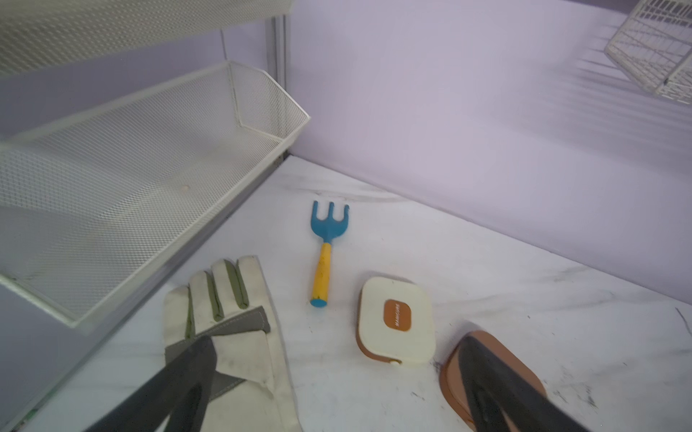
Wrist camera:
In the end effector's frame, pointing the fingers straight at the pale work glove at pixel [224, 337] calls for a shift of 15 cm left and 19 cm down.
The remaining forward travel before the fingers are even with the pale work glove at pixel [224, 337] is 15 cm.
